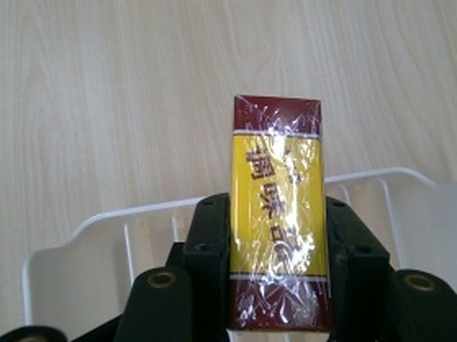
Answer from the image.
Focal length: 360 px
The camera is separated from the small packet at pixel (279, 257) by 0.086 m.
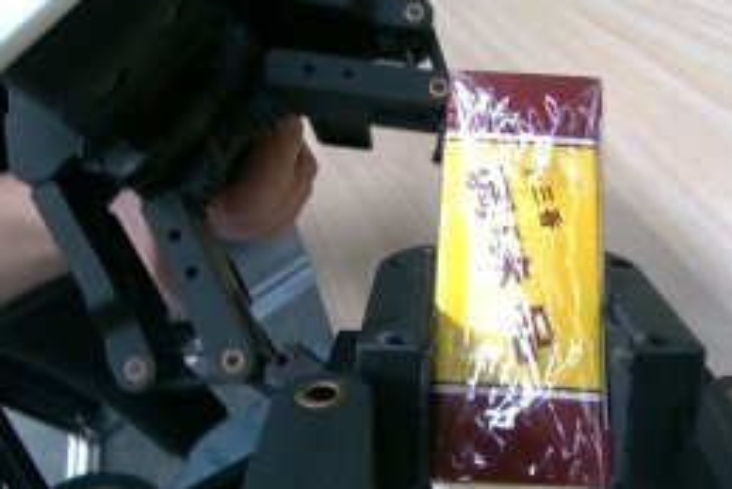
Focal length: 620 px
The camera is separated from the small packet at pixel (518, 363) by 0.088 m.
